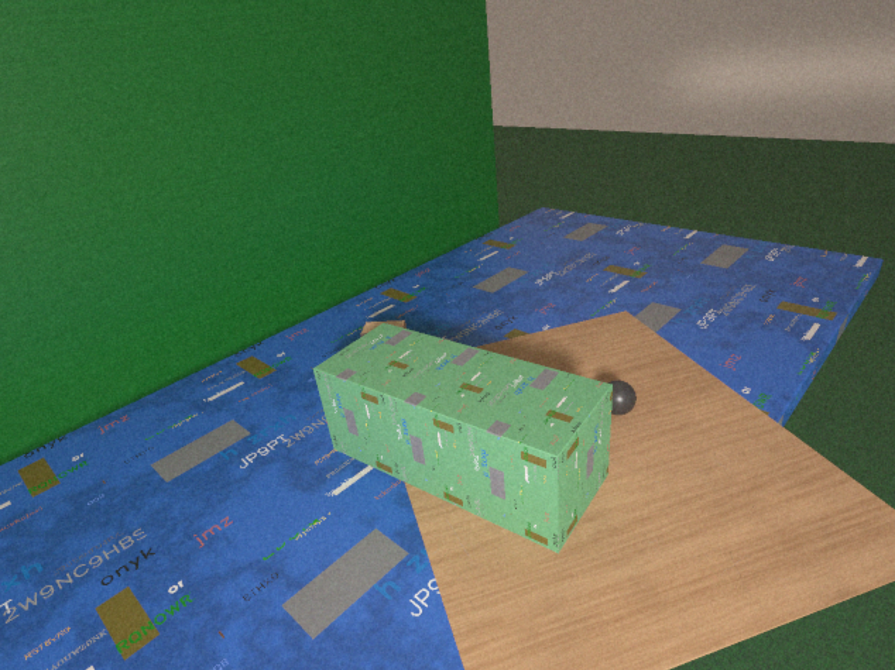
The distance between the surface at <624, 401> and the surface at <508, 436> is 18 centimetres.
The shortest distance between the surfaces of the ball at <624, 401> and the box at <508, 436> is 7 centimetres.
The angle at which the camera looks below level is 29°.
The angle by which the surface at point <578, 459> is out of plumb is 0°.
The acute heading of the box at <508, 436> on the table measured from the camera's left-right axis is 36°.
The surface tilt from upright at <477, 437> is 0°.
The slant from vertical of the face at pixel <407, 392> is 89°.
